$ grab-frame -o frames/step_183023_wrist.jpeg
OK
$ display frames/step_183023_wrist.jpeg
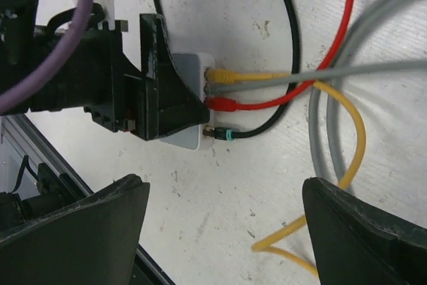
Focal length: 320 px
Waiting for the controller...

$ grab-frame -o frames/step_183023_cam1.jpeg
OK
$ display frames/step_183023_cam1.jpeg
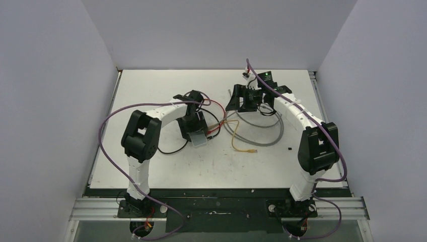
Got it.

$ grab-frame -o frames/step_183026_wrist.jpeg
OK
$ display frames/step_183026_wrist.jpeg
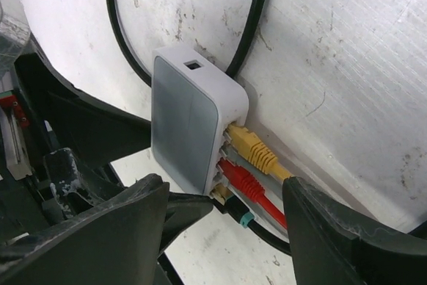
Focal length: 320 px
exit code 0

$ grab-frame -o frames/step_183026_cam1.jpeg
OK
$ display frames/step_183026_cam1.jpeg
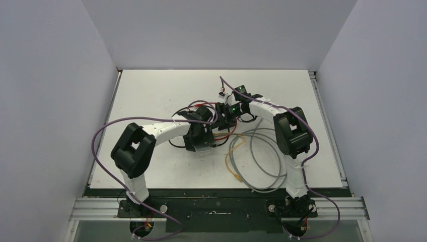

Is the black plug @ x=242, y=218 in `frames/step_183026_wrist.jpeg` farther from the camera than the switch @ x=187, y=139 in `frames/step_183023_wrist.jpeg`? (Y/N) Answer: N
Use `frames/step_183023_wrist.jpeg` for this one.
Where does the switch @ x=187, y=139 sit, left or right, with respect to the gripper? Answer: left
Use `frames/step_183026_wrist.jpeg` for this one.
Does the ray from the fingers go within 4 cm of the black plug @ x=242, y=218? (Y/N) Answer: N
